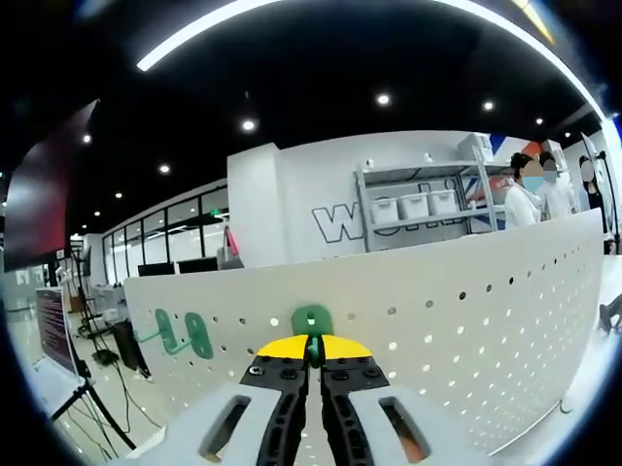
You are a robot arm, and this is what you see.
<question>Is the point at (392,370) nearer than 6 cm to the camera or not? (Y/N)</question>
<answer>N</answer>
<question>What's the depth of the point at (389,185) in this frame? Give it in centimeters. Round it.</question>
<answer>244 cm</answer>
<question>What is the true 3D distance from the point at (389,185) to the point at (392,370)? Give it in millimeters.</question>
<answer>2616 mm</answer>
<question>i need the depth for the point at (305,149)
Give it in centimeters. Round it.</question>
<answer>265 cm</answer>
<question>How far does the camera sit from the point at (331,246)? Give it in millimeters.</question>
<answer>2557 mm</answer>
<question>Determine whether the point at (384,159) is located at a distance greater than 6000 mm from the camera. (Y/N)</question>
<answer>N</answer>
